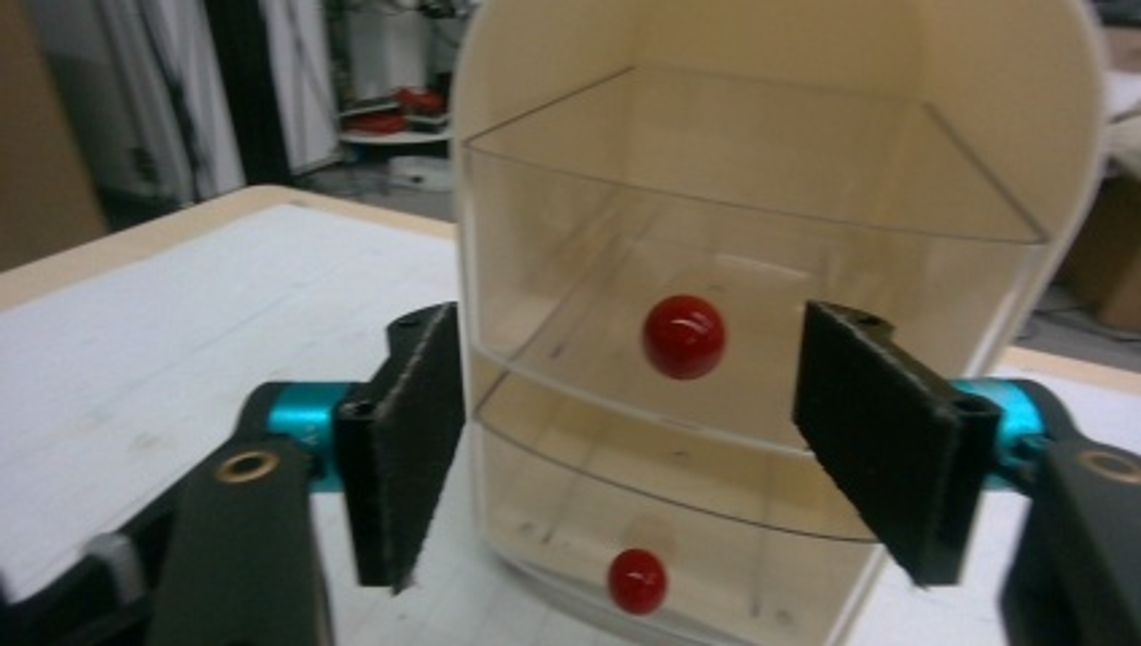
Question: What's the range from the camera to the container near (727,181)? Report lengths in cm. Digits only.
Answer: 26.3

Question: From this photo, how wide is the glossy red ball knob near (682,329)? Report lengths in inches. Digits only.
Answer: 0.6

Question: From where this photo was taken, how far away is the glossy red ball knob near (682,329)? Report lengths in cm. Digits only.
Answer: 11.5

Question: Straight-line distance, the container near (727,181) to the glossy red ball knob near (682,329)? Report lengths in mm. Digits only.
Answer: 169

